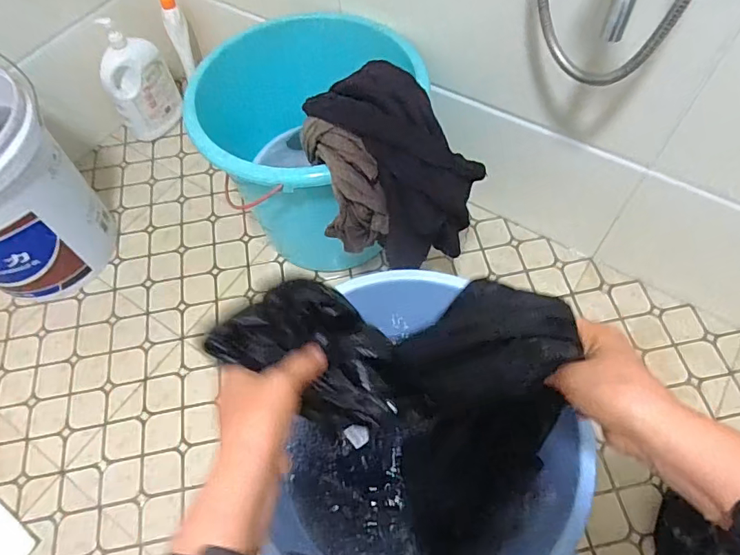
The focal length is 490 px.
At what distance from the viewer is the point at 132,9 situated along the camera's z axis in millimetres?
1119

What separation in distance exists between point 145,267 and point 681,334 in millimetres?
1089

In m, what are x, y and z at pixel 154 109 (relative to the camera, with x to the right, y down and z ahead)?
(-0.509, -0.398, 1.167)

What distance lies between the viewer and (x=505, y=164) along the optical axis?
0.96 m

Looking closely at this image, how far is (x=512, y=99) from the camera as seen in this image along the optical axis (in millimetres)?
826

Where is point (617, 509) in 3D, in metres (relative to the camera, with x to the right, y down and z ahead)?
(0.394, 0.371, 0.787)

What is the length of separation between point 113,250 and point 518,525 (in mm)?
957

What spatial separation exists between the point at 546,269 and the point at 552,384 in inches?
27.63

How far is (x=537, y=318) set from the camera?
1.207 feet

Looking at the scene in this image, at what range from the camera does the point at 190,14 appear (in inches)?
45.57

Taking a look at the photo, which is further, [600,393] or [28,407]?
[28,407]

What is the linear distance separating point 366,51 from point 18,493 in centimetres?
96.8

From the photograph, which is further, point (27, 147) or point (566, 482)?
point (27, 147)

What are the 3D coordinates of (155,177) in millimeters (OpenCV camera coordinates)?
(-513, -238, 1179)

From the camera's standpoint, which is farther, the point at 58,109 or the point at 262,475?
the point at 58,109

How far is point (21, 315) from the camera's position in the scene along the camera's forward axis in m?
1.02

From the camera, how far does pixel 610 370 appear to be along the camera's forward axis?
345mm

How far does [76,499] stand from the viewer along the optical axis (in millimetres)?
858

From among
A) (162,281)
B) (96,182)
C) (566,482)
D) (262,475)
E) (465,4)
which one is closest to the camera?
(262,475)

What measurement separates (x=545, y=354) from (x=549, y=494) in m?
0.27

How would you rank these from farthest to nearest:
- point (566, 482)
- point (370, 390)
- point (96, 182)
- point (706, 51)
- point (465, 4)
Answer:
point (96, 182) > point (465, 4) > point (706, 51) > point (566, 482) > point (370, 390)

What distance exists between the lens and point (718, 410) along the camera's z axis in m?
0.86

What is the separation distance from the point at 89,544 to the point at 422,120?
0.86 m
